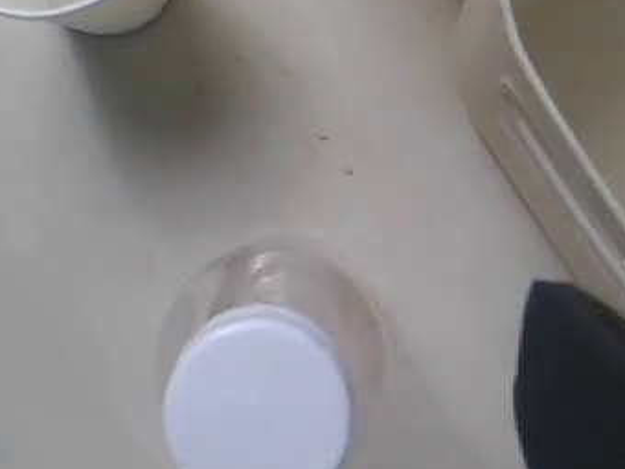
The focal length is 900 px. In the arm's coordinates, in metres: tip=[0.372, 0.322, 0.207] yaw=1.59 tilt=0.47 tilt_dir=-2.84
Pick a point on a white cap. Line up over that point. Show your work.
White cap: at (254, 409)
Going straight down, the gripper lands at: (315, 242)
Offset right in the picture ≈ -0.004 m
Offset up in the picture ≈ -0.024 m
Picture right, in the arm's axes = (cos(yaw), sin(yaw)) = (cos(1.59), sin(1.59)) = (-0.019, 1.000)
Picture up, in the arm's axes = (-sin(yaw), cos(yaw)) = (-1.000, -0.019)
Move = offset right * picture right + offset up * picture up = -0.004 * (-0.019, 1.000) + (-0.024) * (-1.000, -0.019) = (0.024, -0.004) m
Target = tip + move = (0.372, 0.322) + (0.024, -0.004) = (0.396, 0.318) m
Length of the move = sqrt(0.024^2 + (-0.004)^2) = 0.024 m
Lined up already (within 0.02 m)? 0.024 >= 0.02, so no
